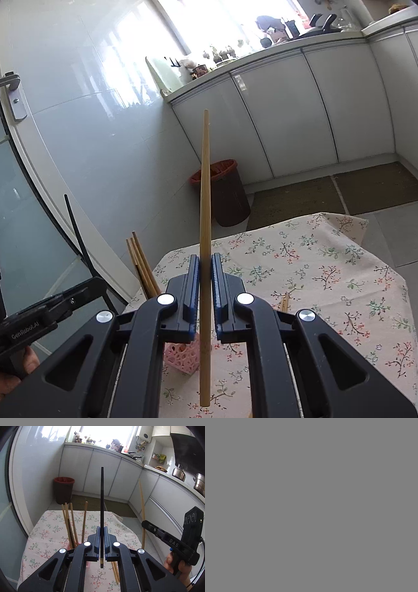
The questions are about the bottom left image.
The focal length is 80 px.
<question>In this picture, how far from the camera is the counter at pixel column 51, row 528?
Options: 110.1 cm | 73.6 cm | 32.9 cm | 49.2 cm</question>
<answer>32.9 cm</answer>
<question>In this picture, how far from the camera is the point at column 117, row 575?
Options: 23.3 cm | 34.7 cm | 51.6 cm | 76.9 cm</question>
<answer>23.3 cm</answer>
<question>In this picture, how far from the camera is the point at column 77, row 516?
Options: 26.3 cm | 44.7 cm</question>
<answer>44.7 cm</answer>
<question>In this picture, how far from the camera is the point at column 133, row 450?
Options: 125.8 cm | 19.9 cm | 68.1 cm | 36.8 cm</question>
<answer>125.8 cm</answer>
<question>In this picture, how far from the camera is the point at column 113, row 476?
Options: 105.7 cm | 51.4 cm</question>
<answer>105.7 cm</answer>
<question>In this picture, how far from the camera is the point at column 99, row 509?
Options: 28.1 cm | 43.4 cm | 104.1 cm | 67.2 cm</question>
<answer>104.1 cm</answer>
